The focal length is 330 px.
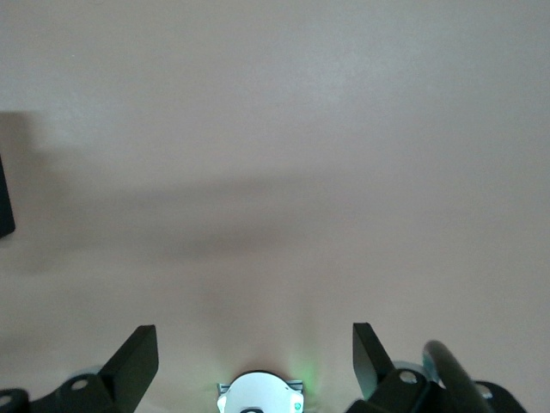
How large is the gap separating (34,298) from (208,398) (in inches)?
16.94

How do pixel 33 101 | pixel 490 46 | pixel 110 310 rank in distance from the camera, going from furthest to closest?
pixel 110 310, pixel 33 101, pixel 490 46

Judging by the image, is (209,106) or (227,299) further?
(227,299)

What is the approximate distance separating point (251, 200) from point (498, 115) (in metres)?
0.446

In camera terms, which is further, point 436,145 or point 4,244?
point 4,244

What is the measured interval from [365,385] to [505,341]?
2.329 ft

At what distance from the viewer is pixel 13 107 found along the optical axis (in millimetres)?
594

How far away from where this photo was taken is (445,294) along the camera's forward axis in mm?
641

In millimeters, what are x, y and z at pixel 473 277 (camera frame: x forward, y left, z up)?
(629, -375, -133)

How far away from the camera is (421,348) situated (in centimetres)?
67.4

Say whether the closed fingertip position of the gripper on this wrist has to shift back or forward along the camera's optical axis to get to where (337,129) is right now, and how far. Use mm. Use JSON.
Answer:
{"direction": "forward", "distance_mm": 410}

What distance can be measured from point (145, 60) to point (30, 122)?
248 millimetres

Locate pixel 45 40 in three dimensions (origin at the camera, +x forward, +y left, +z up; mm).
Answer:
(562, 396, 285)

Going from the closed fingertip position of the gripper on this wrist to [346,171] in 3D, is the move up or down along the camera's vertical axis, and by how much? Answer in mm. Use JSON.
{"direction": "up", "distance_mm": 124}

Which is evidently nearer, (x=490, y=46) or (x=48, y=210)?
(x=490, y=46)

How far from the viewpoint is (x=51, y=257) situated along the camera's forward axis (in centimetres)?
66.8

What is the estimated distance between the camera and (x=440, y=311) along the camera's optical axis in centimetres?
65.1

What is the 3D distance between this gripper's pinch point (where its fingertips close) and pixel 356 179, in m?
0.469

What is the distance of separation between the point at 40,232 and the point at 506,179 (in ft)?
2.895

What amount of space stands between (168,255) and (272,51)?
42.1 cm

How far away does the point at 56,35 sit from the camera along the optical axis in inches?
22.01

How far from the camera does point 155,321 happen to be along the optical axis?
0.693m

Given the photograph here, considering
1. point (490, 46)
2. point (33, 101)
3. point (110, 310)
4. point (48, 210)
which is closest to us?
point (490, 46)

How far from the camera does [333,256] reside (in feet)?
2.079

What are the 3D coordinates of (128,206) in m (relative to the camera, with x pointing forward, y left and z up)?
(0.631, 0.283, 0.003)

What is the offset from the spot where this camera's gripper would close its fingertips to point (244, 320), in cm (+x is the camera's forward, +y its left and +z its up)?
(51.7, 5.6, -17.1)

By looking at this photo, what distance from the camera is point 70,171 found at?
24.40 inches
